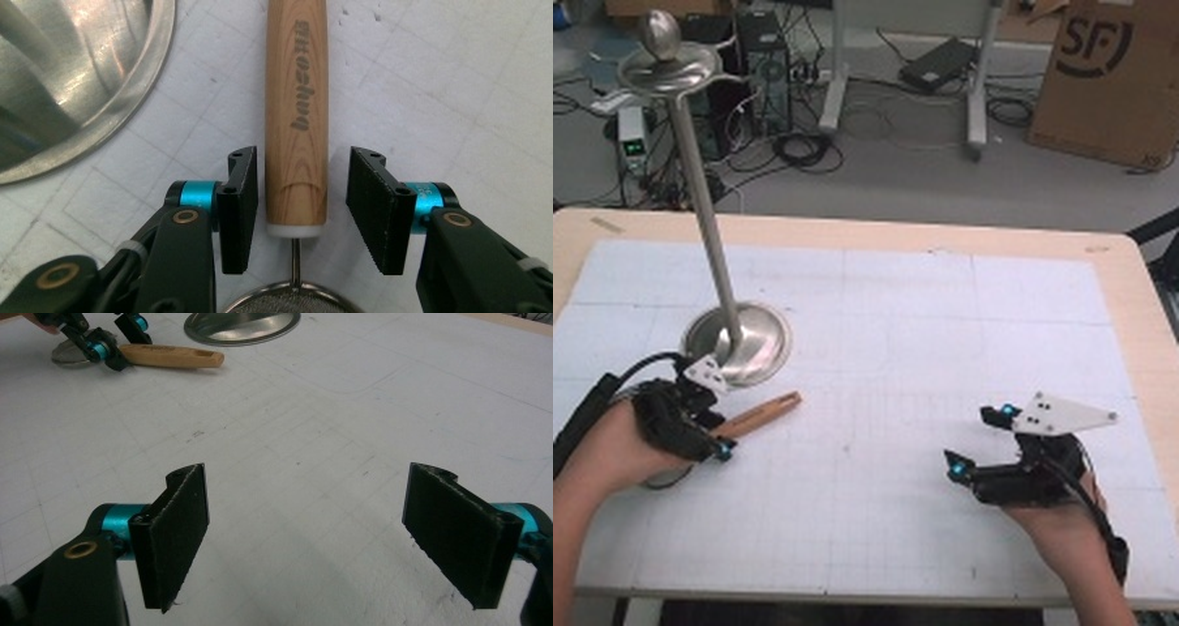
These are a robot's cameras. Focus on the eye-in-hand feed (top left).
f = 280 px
Q: Can you tell how far the wooden handle at column 298, row 111 is from the camera in centimetres? Leave out the unit.
A: 9.7
Q: What depth would a depth sensor at the camera report for the point at column 287, row 180 in centimetres? Leave out the unit.
A: 9.5
Q: Camera-wise, the point at column 286, row 135 or the point at column 439, row 218, which is closer?
A: point at column 439, row 218
Q: From the camera's point of view, how much farther is the point at column 316, row 99 than the point at column 182, row 241 in centimetres? Leave out the unit.
A: 3.9
Q: Is the separation between the point at column 302, row 131 and the camera under 20 centimetres? Write 1 for yes and 0 for no.
A: 1
Q: what depth is the point at column 276, row 222 at
I need it in centimetres. Leave out the unit.
A: 9.6
Q: How far is the point at column 302, row 131 located from the wooden handle at column 298, row 111 in centimetres? Leave out the unit.
A: 0.7
Q: How far does the point at column 316, row 99 sit from the point at column 182, row 241 in centimetres? Leave out the unit.
A: 6.3
